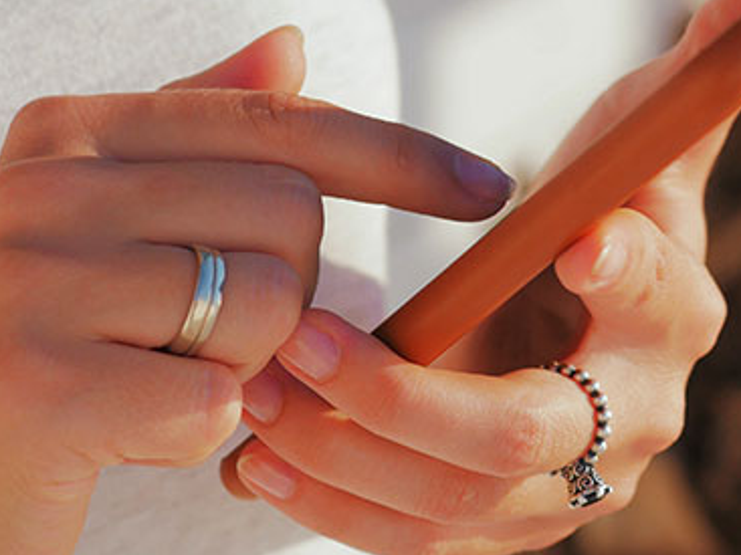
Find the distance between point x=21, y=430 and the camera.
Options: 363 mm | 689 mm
363 mm
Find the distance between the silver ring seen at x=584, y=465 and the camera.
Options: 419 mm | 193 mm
419 mm
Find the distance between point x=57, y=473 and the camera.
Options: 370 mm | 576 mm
370 mm
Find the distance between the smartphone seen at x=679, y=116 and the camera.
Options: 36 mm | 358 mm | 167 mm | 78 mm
358 mm
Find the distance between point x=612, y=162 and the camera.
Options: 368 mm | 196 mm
368 mm
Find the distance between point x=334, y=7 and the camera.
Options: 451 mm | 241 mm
451 mm
